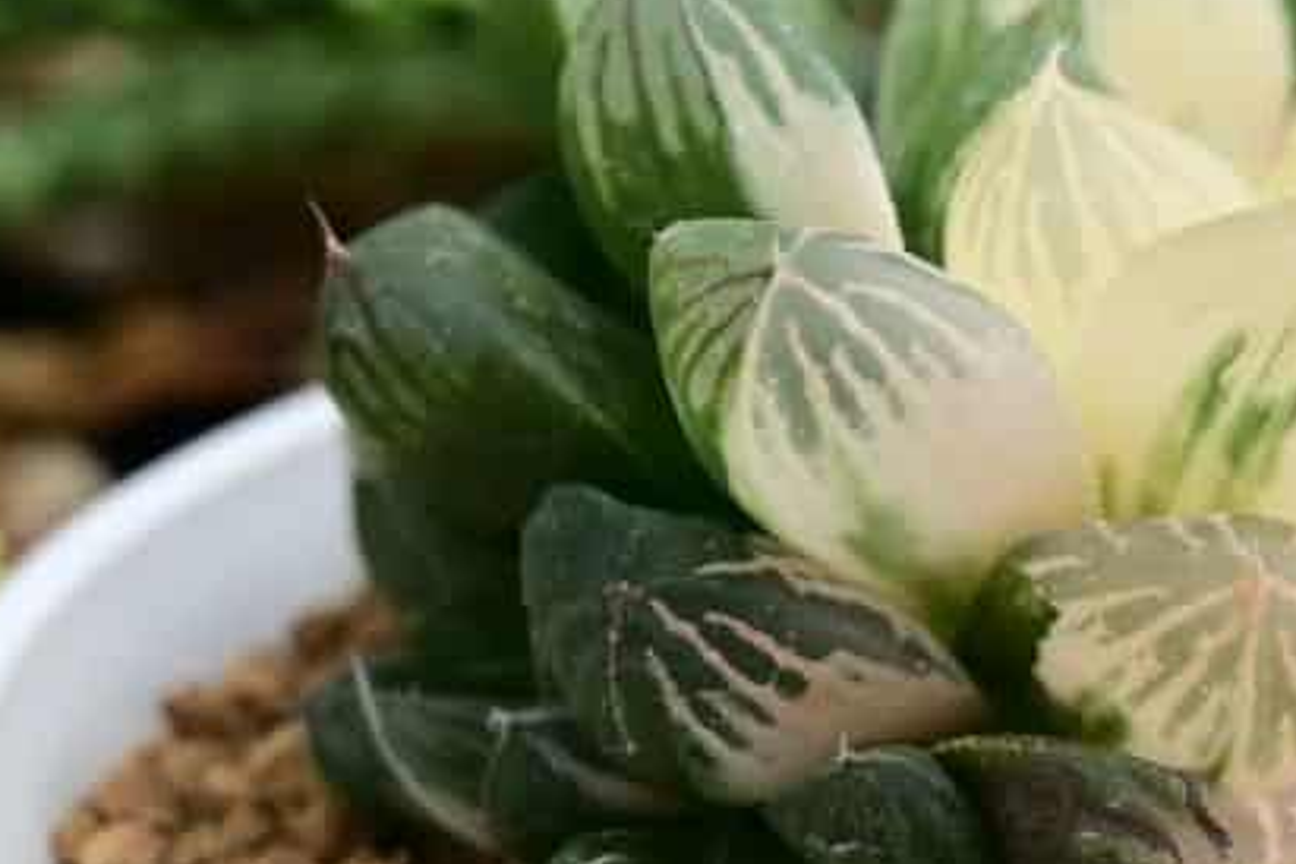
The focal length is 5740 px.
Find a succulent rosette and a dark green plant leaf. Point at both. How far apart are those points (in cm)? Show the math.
Succulent rosette: pixel (1165, 480), depth ≈ 19.1 cm
Dark green plant leaf: pixel (723, 651), depth ≈ 18.9 cm
Gap in the image plane ≈ 1.6 cm
Depth gap = 19.1 − 18.9 = 0.2 cm
Distance = √(gap in the image plane² + depth gap²) = √(1.6² + 0.2²) = 1.6 cm
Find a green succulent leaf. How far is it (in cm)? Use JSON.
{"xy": [1202, 856], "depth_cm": 18.6}
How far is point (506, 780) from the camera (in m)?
0.199
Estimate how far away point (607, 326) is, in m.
0.201
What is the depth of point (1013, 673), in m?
0.192
